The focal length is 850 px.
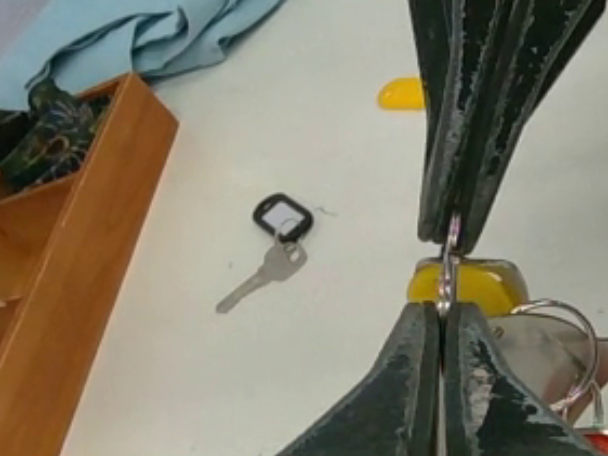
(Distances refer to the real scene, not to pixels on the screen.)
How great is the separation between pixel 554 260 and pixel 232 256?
184 millimetres

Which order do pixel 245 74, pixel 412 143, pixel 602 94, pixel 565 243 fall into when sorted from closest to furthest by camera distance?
pixel 565 243 < pixel 602 94 < pixel 412 143 < pixel 245 74

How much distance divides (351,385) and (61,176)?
25.0cm

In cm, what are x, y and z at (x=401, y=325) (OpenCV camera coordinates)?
(1.5, 1.5, 12.9)

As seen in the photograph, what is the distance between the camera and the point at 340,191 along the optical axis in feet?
1.450

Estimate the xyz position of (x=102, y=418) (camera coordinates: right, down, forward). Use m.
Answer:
(-0.095, 0.092, 0.432)

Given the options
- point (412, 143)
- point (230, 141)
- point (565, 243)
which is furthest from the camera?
point (230, 141)

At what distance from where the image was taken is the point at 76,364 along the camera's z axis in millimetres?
457

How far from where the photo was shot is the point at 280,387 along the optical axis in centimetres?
37.8

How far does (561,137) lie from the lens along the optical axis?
375mm

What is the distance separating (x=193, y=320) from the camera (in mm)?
441

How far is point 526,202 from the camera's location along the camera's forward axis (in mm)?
363

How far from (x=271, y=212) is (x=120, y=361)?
0.107 m

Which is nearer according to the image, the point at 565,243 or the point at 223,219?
the point at 565,243

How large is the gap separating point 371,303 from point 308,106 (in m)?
0.172

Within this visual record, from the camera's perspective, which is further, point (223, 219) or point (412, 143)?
point (223, 219)

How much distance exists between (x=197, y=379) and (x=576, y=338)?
0.923 feet

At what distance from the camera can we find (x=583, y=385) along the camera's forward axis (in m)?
0.157

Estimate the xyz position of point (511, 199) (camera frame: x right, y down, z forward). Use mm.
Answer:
(93, -13, 369)

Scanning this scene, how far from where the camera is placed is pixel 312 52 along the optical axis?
0.548 metres

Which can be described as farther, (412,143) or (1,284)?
(1,284)

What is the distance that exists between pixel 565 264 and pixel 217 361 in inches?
6.81

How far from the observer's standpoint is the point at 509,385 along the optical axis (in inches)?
3.96
